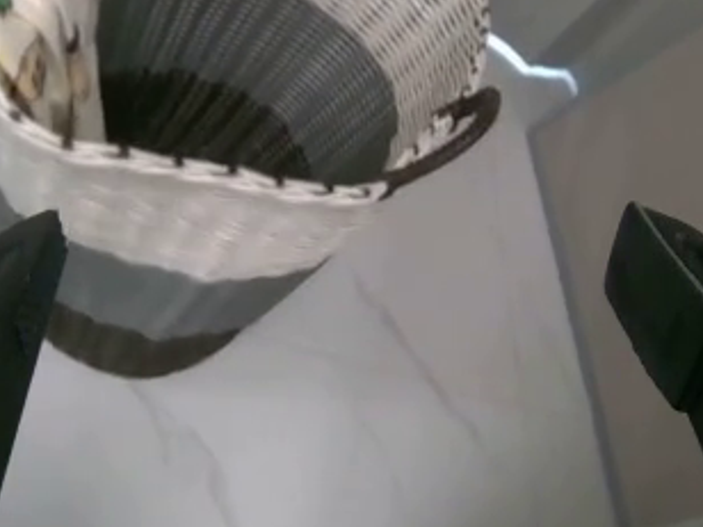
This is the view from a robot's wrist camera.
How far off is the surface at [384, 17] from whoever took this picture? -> 81.7 centimetres
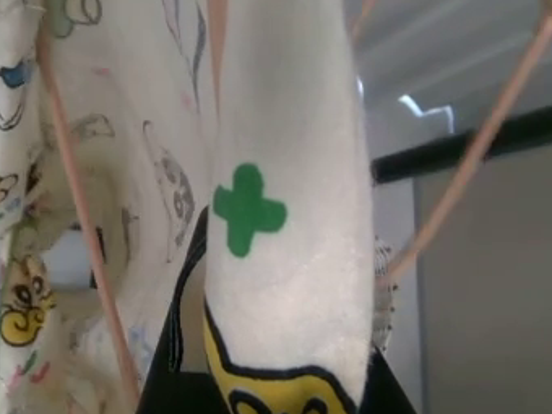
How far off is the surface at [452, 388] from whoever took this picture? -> 148.7 centimetres
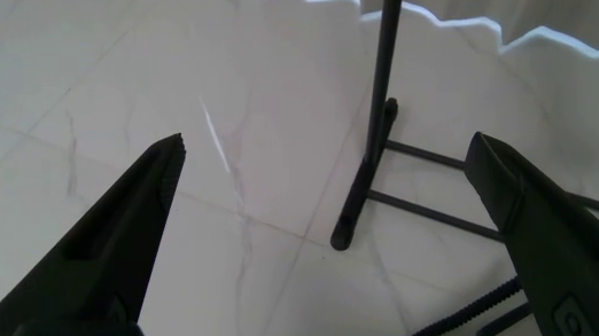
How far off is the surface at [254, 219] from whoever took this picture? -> 80.9 centimetres
